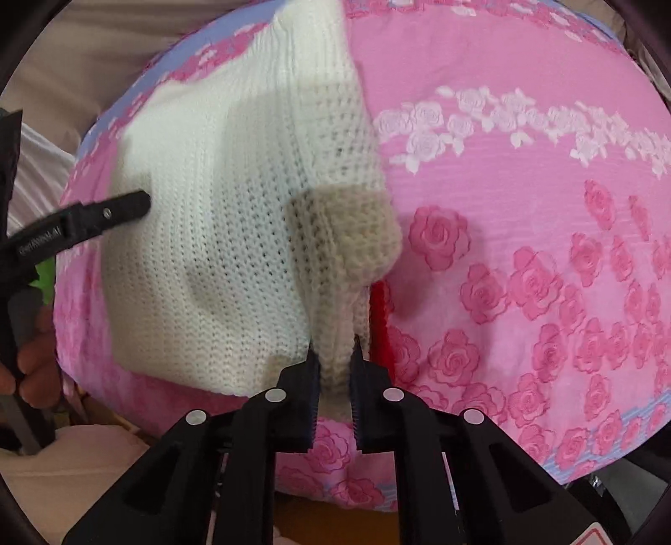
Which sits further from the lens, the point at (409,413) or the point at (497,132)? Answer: The point at (497,132) is the more distant one.
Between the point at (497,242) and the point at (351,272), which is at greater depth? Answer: The point at (497,242) is more distant.
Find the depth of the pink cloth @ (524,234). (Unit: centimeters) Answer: Around 12.5 centimeters.
